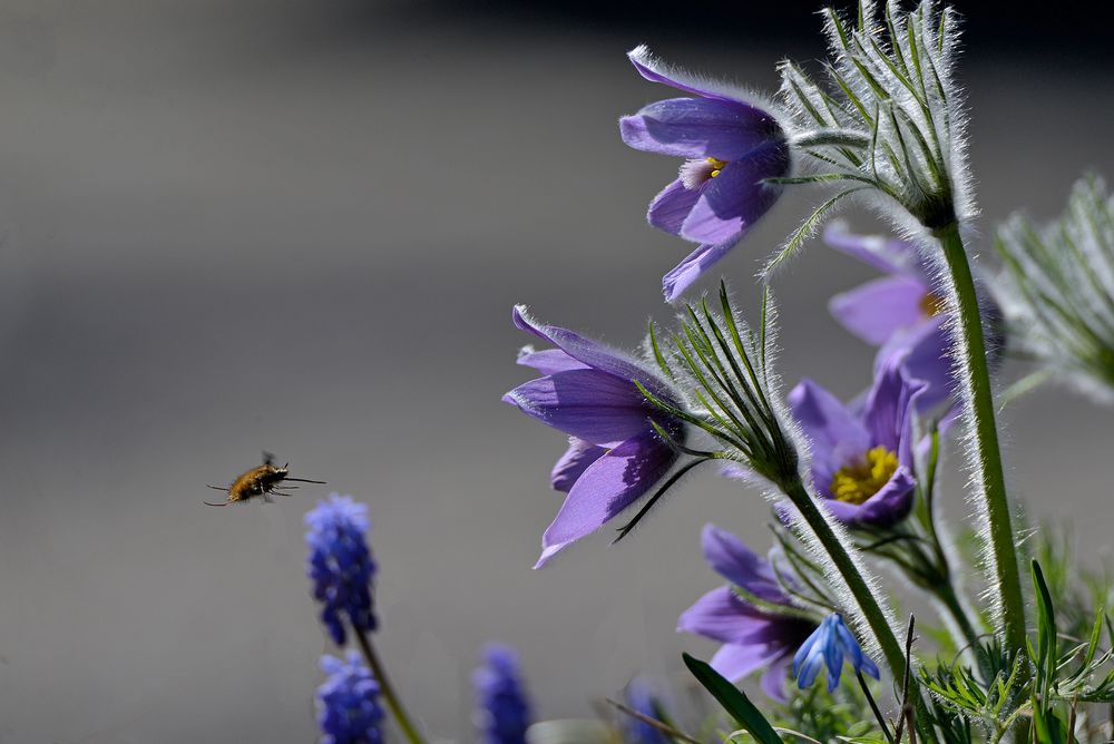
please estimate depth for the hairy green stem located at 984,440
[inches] Looks like 17.9 inches.
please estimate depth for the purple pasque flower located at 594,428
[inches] Looks like 18.3 inches.
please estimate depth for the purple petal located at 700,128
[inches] Looks like 18.5 inches.
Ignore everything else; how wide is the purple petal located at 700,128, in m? About 0.013 meters, judging by the image.
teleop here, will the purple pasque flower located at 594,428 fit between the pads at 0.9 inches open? no
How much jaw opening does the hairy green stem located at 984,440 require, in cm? 0.5 centimeters wide.
